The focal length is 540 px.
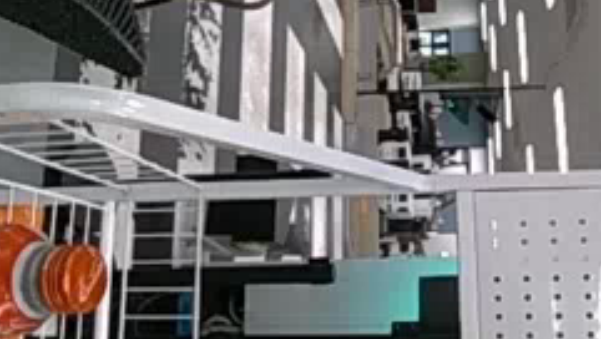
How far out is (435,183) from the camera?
1.562 feet

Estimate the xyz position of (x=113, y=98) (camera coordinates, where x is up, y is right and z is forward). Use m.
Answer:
(0.037, -0.097, 0.299)

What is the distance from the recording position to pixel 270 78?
13.364 ft

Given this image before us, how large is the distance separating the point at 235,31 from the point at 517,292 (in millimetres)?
3213

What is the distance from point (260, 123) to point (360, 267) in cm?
188.5

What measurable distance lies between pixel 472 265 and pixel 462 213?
0.155 ft

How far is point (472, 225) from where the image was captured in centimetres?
46.3

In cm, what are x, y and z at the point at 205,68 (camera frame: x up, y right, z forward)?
(53.6, -49.4, 300.8)

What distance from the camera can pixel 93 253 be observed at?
31.5cm

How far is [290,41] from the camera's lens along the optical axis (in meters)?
4.659

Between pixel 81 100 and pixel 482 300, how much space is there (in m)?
0.342

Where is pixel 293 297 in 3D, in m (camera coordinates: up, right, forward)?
(-0.512, -0.025, 2.136)

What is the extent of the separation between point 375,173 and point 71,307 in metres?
0.242

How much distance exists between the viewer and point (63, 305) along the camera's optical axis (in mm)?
297

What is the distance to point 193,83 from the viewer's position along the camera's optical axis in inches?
111.82

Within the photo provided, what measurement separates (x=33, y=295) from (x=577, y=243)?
0.403 meters

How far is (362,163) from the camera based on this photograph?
1.411 feet

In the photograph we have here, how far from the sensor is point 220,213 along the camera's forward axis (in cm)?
212.0
